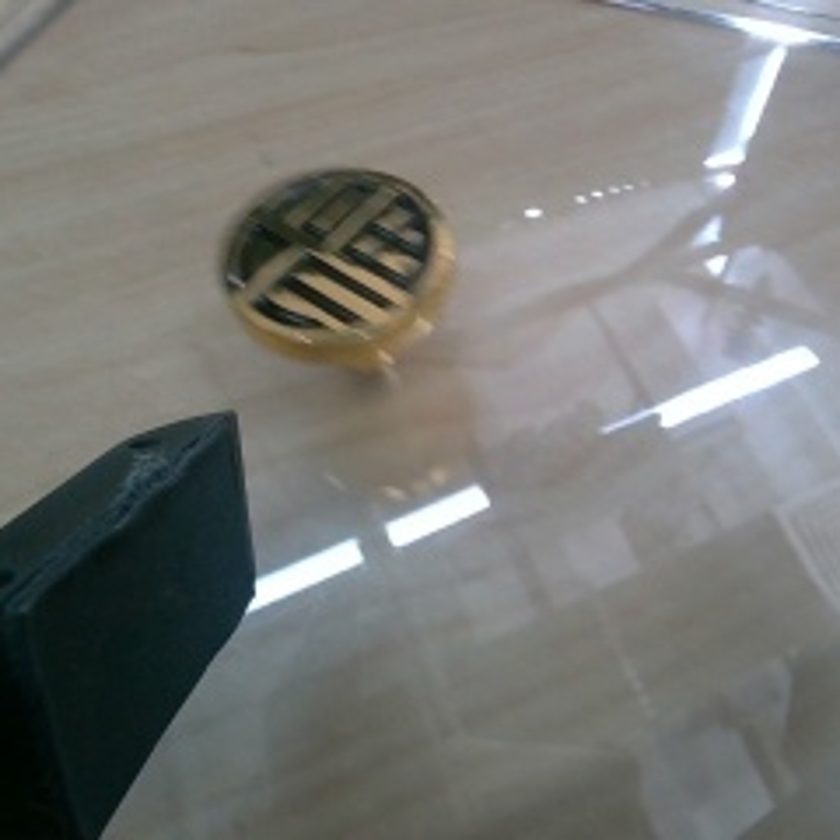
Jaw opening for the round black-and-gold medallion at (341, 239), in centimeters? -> 3.2 centimeters
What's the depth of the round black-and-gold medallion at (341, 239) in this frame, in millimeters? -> 109 millimeters
